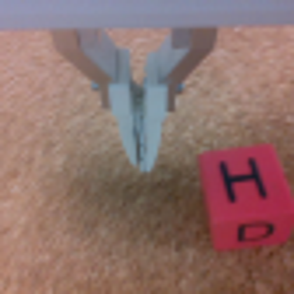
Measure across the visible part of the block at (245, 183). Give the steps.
Physical span ≈ 4.7 cm
Edges: (240, 147), (254, 248)
Span in the image = sqrt((254 - 240)^2 + (248 - 147)^2) = 102 px
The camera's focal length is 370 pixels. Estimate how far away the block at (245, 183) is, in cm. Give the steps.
Distance from the camera = focal length * physical span / span in the image = 370 * 4.7 / 102 = 17.0 cm
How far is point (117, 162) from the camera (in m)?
0.22
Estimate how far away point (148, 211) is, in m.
0.20
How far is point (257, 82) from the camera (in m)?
0.24
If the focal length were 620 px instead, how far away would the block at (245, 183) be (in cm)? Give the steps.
Distance from the camera = focal length * physical span / span in the image = 620 * 4.7 / 102 = 28.6 cm
